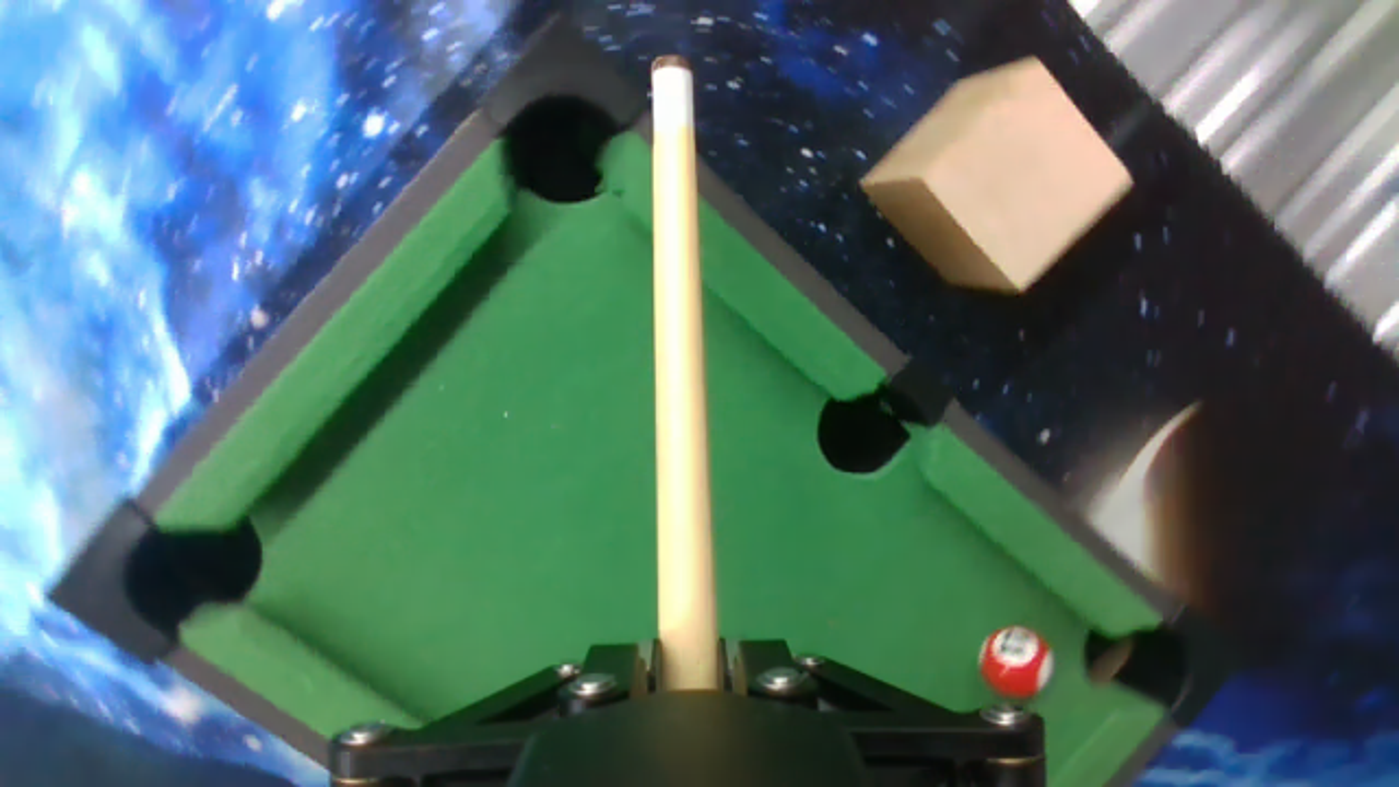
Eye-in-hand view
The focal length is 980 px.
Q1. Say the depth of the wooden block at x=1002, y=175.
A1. about 34.5 cm

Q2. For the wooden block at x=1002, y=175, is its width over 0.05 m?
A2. yes

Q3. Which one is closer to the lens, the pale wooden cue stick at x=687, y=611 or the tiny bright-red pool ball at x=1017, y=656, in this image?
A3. the pale wooden cue stick

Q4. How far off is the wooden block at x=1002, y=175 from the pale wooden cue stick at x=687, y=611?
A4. about 23.7 cm

